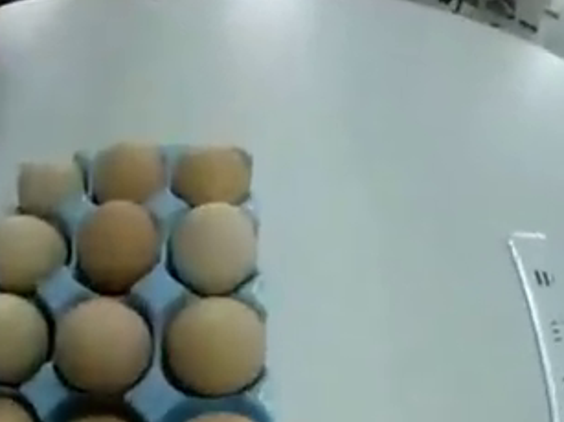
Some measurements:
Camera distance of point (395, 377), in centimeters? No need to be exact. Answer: 19 centimeters
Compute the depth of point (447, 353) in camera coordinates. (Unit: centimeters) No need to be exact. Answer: 20 centimeters
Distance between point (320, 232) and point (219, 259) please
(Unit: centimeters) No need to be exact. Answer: 9 centimeters
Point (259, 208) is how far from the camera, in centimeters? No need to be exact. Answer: 24 centimeters
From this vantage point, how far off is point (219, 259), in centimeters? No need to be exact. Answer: 16 centimeters
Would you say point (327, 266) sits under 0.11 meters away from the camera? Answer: no
